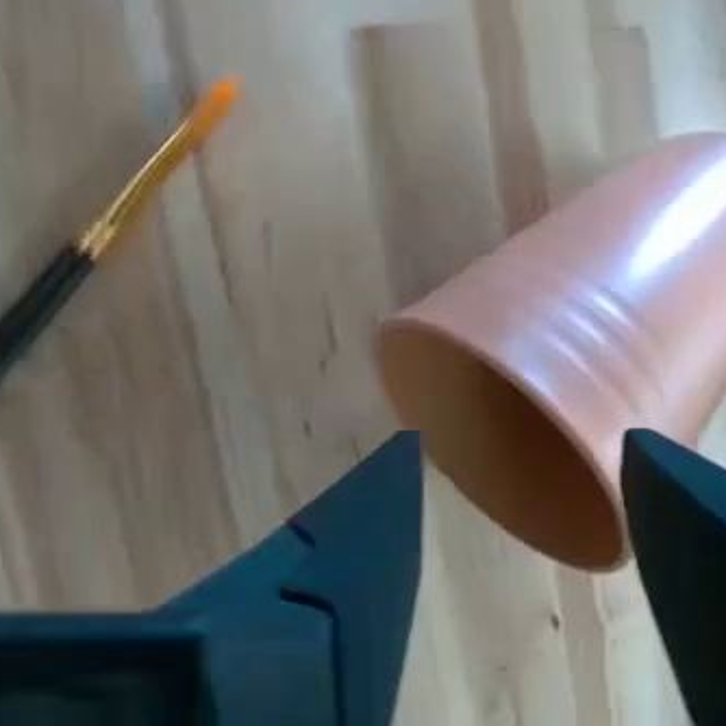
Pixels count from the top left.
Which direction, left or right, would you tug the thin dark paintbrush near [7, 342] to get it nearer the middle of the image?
Right
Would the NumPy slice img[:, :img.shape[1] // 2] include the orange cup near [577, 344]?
No
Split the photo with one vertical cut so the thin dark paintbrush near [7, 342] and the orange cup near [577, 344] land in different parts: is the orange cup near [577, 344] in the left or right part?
Right
